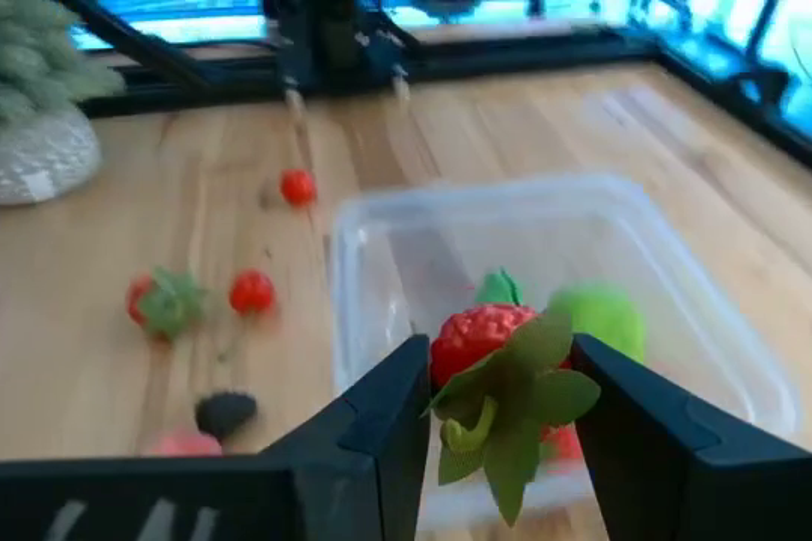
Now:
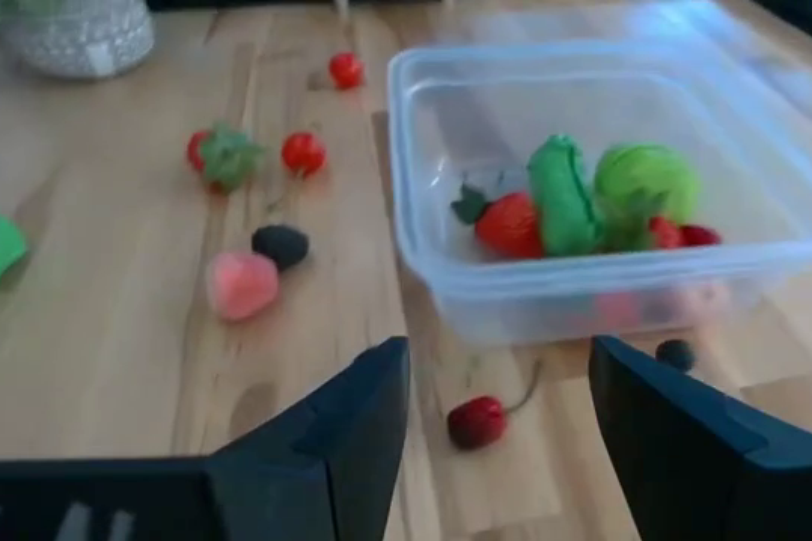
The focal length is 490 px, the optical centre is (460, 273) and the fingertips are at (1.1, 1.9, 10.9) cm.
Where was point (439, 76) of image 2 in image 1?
[392, 218]
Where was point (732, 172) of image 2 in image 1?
[677, 317]
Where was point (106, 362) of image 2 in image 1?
out of view
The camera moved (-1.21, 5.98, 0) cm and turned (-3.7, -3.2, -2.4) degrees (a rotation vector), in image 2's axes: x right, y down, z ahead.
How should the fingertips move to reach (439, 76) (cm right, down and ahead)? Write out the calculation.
In image 1: (392, 218)
Lens distortion: small
Without the rotation = (392, 218) rotated by (3.7, 3.2, 2.4) degrees = (422, 184)
Parallax in y = 184 - 76 = 108 px
Pixels from centre = 184 - 273 = -89 px
Depth = (focal length * move down - pixels from centre * move ahead) / parallax = (490 * 5.98 - (-89) * 0) / 108 = (2930.2 - 0) / 108 = 2930.2 / 108 = 27.1 cm
Right of the camera = (x - centre x) * depth / focal length = (439 - 460) * 27.1 / 490 = -1.2 cm
Down from the camera = (y - centre y) * depth / focal length = (76 - 273) * 27.1 / 490 = -10.9 cm
From the fingertips = (right, down, depth) - fingertips = (-1.2, -10.9, 27.1) - (1.1, 1.9, 10.9) = (-2.3, -12.8, 16.2) cm
Would the fingertips close on that exact spot? no
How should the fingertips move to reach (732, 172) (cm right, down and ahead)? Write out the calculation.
In image 1: (677, 317)
Lens distortion: small
Without the rotation = (677, 317) rotated by (3.7, 3.2, 2.4) degrees = (708, 296)
Parallax in y = 296 - 172 = 124 px
Pixels from centre = 296 - 273 = 23 px
Depth = (focal length * move down - pixels from centre * move ahead) / parallax = (490 * 5.98 - 23 * 0) / 124 = (2930.2 - 0) / 124 = 2930.2 / 124 = 23.6 cm
Right of the camera = (x - centre x) * depth / focal length = (732 - 460) * 23.6 / 490 = 13.1 cm
Down from the camera = (y - centre y) * depth / focal length = (172 - 273) * 23.6 / 490 = -4.9 cm
From the fingertips = (right, down, depth) - fingertips = (13.1, -4.9, 23.6) - (1.1, 1.9, 10.9) = (12.0, -6.8, 12.7) cm
Would the fingertips close on that exact spot? no
